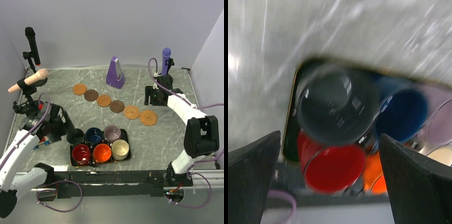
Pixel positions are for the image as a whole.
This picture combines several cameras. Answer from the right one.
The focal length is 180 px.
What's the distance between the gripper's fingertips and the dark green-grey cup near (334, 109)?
121 millimetres
